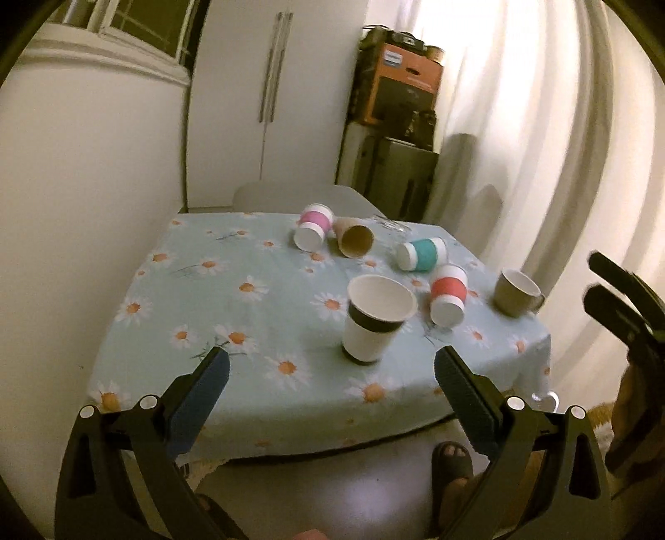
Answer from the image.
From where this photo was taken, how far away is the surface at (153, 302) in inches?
12.2 inches
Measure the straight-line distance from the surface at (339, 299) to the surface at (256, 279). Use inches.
5.4 inches
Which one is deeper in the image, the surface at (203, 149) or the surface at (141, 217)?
the surface at (203, 149)
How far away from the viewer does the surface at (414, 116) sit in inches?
42.5 inches
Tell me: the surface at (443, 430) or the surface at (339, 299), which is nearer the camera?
the surface at (339, 299)
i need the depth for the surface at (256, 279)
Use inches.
15.7 inches
